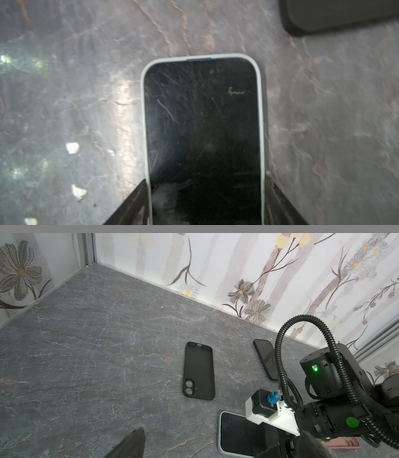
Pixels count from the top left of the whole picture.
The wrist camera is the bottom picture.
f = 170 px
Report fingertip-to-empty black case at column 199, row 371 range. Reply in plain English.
It measures 12.5 inches.

